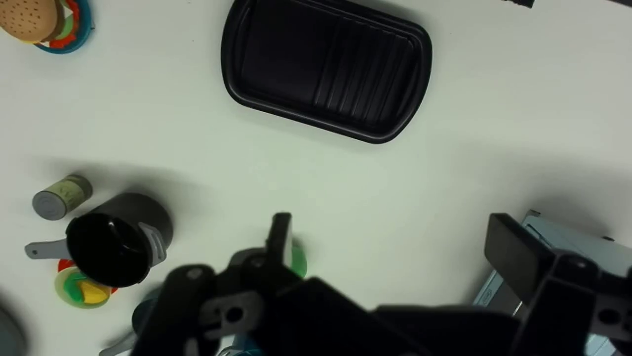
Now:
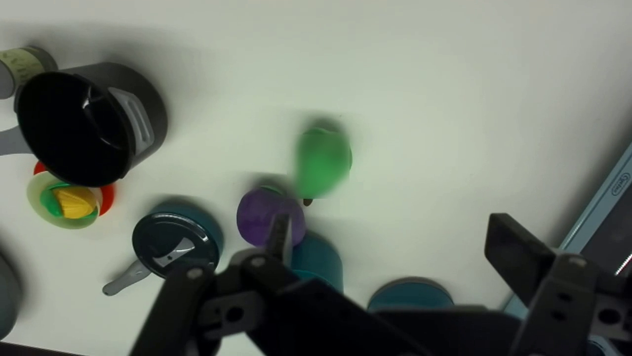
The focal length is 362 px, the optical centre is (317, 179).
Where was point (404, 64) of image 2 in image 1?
[345, 205]
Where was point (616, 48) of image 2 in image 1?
[484, 205]
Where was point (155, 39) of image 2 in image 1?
[170, 177]
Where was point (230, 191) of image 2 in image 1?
hidden
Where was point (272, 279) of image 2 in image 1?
on the gripper
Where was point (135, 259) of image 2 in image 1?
[131, 330]
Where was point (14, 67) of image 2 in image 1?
[66, 199]
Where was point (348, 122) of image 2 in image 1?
[306, 238]
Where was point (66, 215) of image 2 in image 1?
[86, 301]
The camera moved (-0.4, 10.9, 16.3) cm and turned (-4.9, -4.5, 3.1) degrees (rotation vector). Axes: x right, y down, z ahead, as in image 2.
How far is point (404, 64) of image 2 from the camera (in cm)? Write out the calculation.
Same point in image 1: (345, 205)
Lens distortion: small
Without the rotation = (345, 205) rotated by (4.9, 4.5, -3.1) degrees = (374, 172)
Disparity in y = 172 − 64 = 108 px
Pixels from centre = 172 − 179 = -7 px
Depth = (focal length × move down − pixels from centre × move ahead) / disparity = (362 × 10.9 − (-7) × 16.3) / 108 = (3945.8 − (-114.1)) / 108 = 4059.9 / 108 = 37.6 cm
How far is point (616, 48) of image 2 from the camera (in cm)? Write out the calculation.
Same point in image 1: (484, 205)
Lens distortion: small
Without the rotation = (484, 205) rotated by (4.9, 4.5, -3.1) degrees = (520, 164)
Disparity in y = 164 − 48 = 116 px
Pixels from centre = 164 − 179 = -15 px
Depth = (focal length × move down − pixels from centre × move ahead) / disparity = (362 × 10.9 − (-15) × 16.3) / 116 = (3945.8 − (-244.5)) / 116 = 4190.3 / 116 = 36.1 cm
